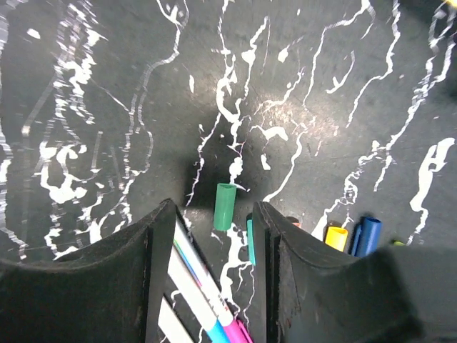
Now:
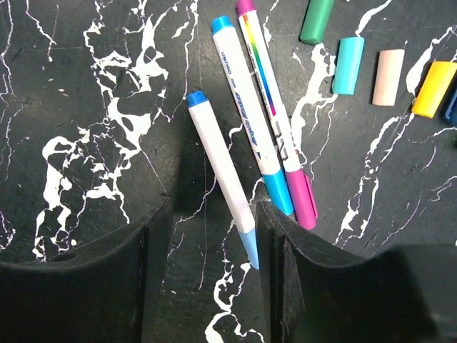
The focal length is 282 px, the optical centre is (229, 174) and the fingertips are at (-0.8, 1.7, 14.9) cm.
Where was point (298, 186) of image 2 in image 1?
[233, 334]
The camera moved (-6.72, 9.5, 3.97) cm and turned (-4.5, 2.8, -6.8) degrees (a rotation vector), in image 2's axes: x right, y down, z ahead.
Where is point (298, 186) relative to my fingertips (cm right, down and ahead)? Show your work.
In image 1: (233, 334)
Lens distortion: small
With the camera's turn undone = (233, 334) rotated by (4.5, -2.8, 6.8) degrees = (202, 305)
Parallax in y = 305 − 186 = 119 px
Pixels from centre = 305 − 174 = 131 px
Depth = (focal length × move down − pixels from centre × move ahead) ÷ parallax = (282 × 9.5 − 131 × 3.97) ÷ 119 = (2679 − 520.07) ÷ 119 = 2158.93 ÷ 119 = 18.1 cm
Right of the camera = (x − centre x) × depth ÷ focal length = (298 − 229) × 18.1 ÷ 282 = 4.4 cm
Down from the camera = (y − centre y) × depth ÷ focal length = (186 − 174) × 18.1 ÷ 282 = 0.8 cm
Offset = (right, down, depth) − fingertips = (4.4, 0.8, 18.1) − (-0.8, 1.7, 14.9) = (5.2, -0.9, 3.2) cm
Would closing now pinch that exact spot? no
